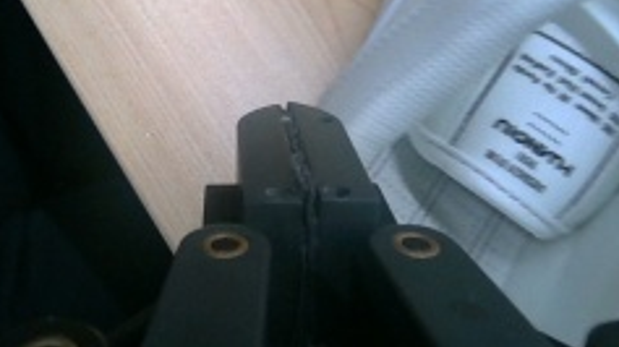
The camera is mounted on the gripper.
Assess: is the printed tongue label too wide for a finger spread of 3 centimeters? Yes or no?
yes

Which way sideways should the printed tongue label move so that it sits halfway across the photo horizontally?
left

